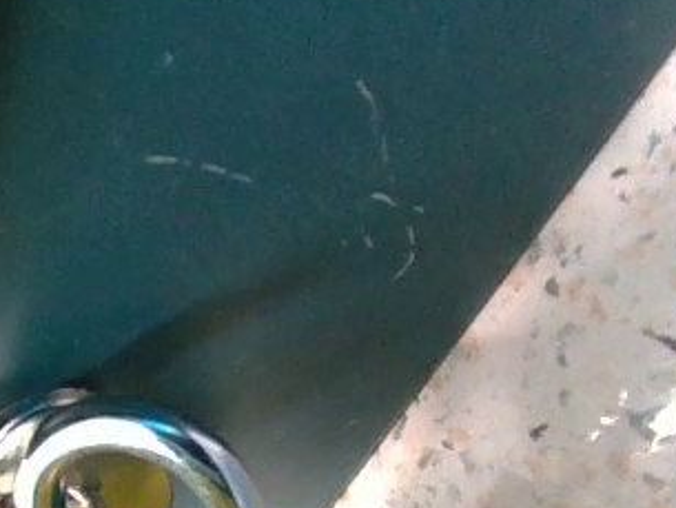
> Looking at this photo, what's the depth of the surface at (404, 289)? Give it in m. No need to be exact. Tell me briefly.
Estimated at 0.08 meters.
> What distance separates the surface at (420, 298) from the camera? Give it in m. No need to be exact. Tell me briefly.
I'd estimate 0.09 meters.
> What's the distance to the surface at (131, 404) from the camera position? Give it in m. No need to be exact. Tell me briefly.
Somewhere near 0.07 meters.
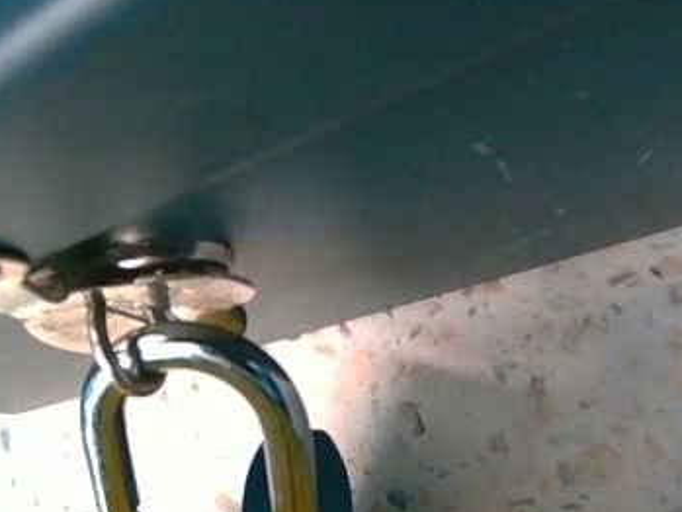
> Looking at this photo, what's the depth of the surface at (51, 419)? Give it in m. No need to be exact. Tell me briefly.
Estimated at 0.13 meters.
> What distance separates the surface at (360, 426) from the camera? Give it in m. No need to be exact. Tell me briefly.
I'd estimate 0.10 meters.
> What's the distance to the surface at (356, 282) from the camera position? Give it in m. No need to be exact. Tell me briefly.
Somewhere near 0.09 meters.
